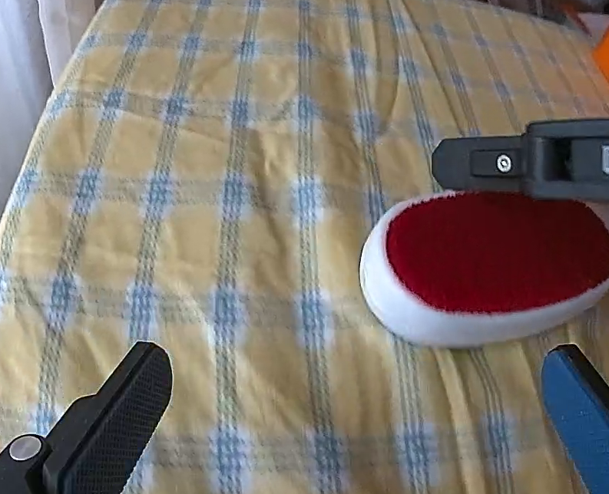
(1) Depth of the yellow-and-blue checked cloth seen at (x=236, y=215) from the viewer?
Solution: Looks like 174mm.
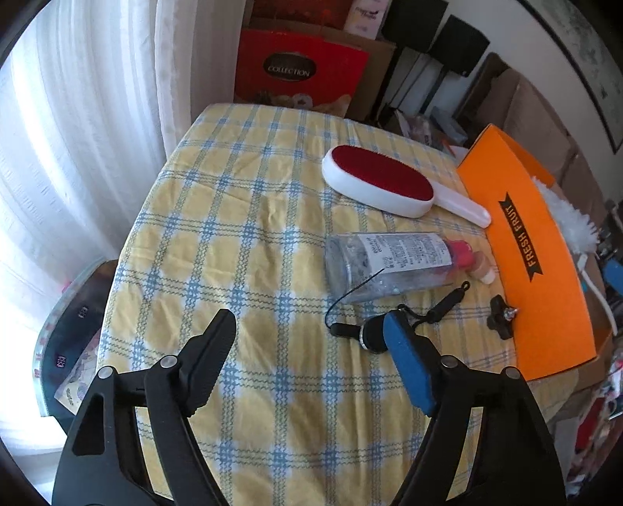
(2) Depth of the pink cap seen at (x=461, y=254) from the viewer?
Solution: Looks like 163mm.
